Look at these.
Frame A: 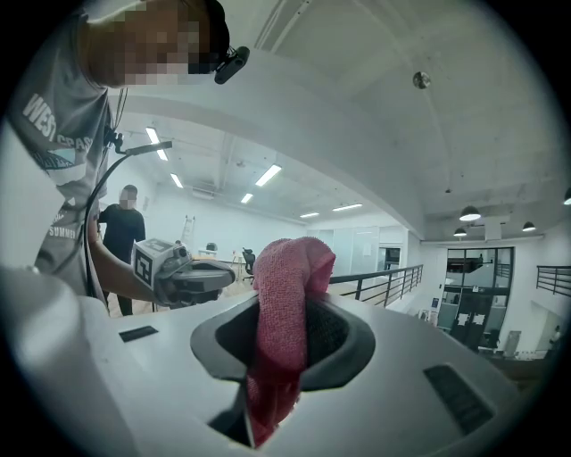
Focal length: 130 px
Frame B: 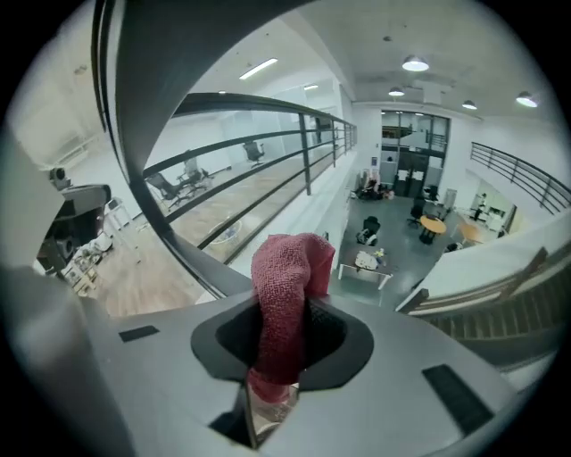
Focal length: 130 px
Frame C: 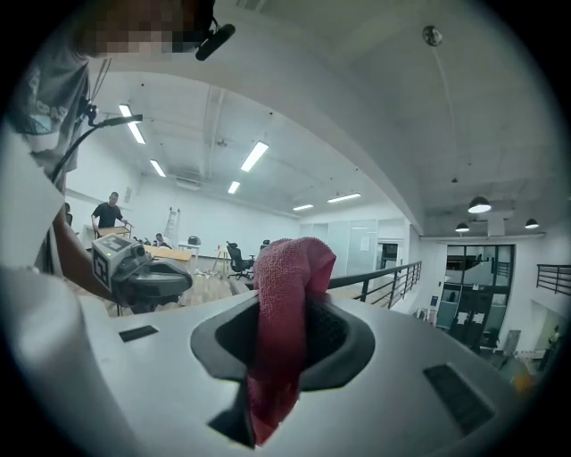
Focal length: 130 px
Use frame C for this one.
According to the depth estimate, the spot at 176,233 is 15.7 ft from the camera.
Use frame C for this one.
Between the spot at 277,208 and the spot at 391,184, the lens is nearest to the spot at 391,184.
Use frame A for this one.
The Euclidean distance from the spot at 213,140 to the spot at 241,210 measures 13.4 ft.
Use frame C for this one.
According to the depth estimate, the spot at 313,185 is 17.7 ft from the camera.
